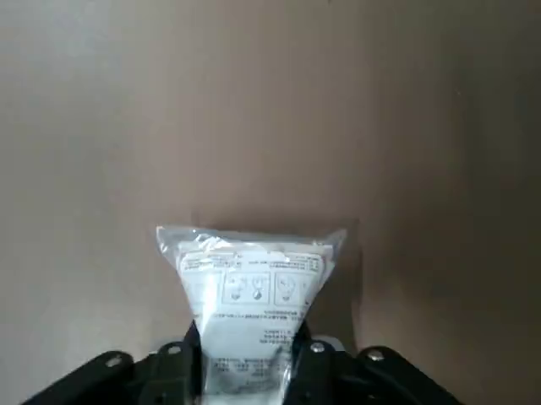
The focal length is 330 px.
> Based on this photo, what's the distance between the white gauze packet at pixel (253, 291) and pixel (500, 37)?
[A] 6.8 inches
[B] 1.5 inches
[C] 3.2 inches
A
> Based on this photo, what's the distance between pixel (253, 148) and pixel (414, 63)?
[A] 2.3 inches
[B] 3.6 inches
B
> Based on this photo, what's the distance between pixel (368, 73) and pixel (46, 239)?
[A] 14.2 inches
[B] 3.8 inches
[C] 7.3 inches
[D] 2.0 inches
C
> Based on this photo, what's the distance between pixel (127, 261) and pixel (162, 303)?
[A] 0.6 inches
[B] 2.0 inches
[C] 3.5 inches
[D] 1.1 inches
D
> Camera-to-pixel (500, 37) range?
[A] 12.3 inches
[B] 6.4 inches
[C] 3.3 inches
B
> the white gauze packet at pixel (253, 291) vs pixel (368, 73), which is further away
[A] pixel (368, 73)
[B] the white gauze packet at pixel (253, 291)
A
